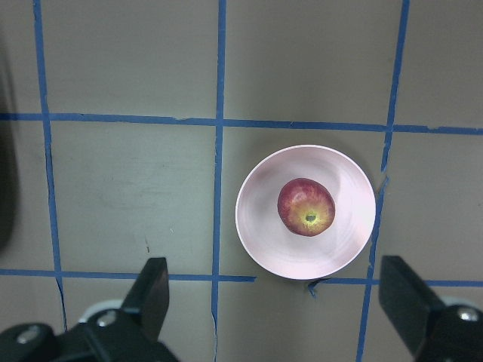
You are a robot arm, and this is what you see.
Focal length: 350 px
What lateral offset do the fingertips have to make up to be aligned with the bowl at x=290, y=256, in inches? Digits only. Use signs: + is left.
-1.8
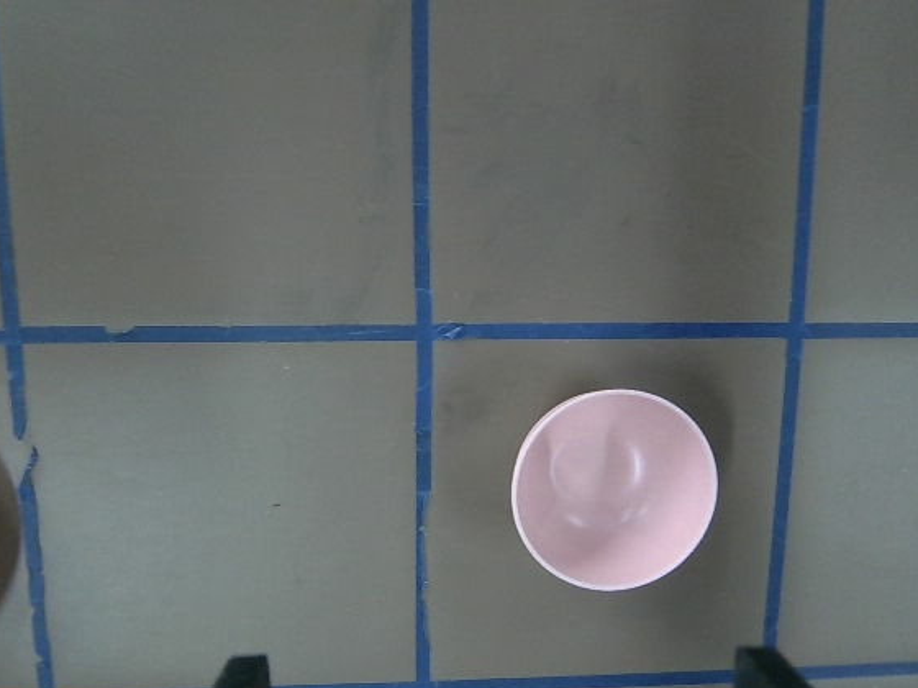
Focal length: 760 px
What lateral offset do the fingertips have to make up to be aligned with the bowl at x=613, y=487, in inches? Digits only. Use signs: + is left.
-3.7
